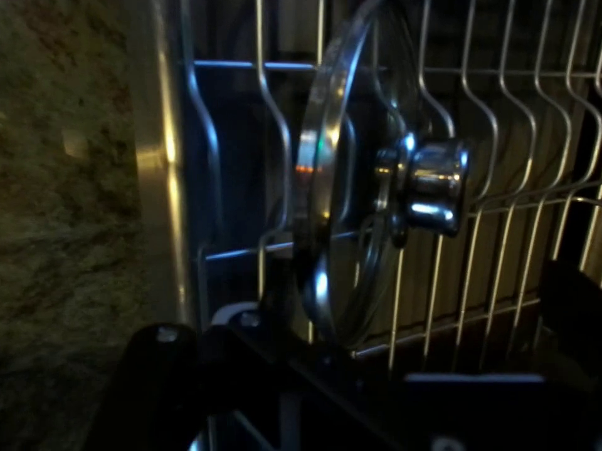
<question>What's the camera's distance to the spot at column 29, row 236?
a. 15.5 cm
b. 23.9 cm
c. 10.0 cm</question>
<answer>b</answer>
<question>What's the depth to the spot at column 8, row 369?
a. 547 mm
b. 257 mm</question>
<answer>b</answer>
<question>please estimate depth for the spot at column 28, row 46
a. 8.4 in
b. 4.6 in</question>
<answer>a</answer>
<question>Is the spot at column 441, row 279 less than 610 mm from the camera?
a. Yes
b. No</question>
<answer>a</answer>
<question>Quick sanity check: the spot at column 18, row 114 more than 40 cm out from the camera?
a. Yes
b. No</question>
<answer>b</answer>
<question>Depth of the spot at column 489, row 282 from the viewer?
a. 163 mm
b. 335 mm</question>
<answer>b</answer>
